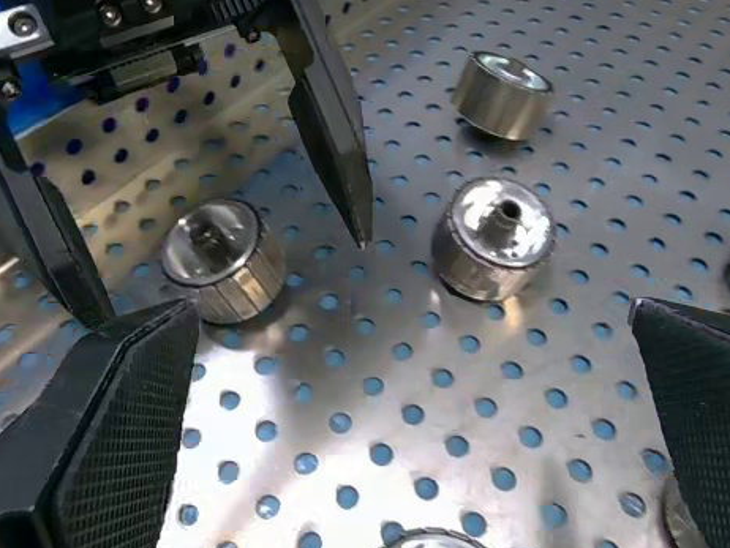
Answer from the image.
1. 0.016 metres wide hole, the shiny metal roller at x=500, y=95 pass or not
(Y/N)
N
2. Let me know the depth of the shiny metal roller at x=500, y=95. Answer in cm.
23.8 centimetres.
